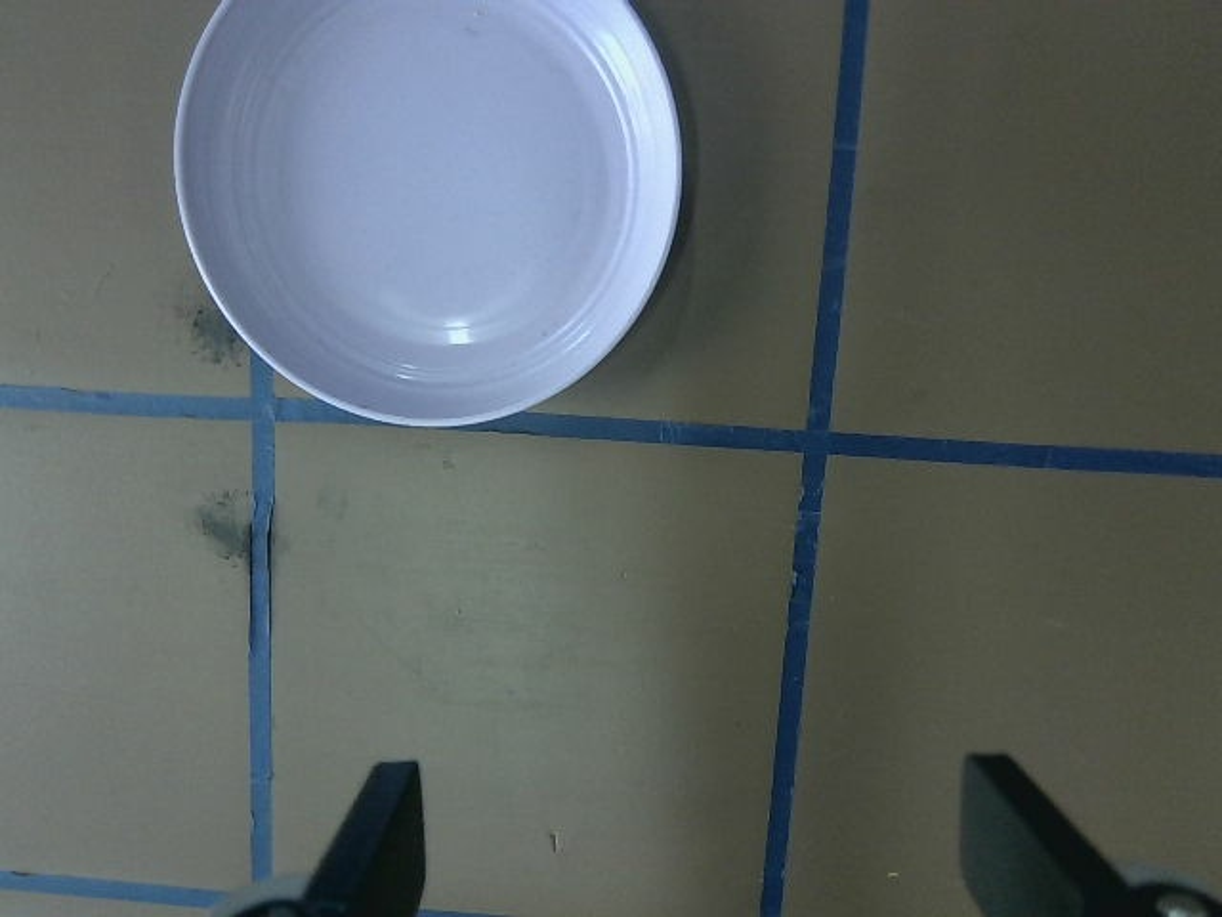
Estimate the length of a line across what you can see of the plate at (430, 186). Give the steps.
Actual span ≈ 19.6 cm
Opposite edges: (182, 213), (676, 213)
Span in pixels = 676 - 182 = 494 px
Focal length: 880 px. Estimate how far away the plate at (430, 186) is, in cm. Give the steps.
Depth = focal length * actual span / span in pixels = 880 * 19.6 / 494 = 34.9 cm
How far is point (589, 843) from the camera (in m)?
0.41
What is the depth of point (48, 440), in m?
0.39
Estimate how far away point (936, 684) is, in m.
0.39
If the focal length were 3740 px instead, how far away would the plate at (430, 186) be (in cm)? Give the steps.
Depth = focal length * actual span / span in pixels = 3740 * 19.6 / 494 = 148.4 cm
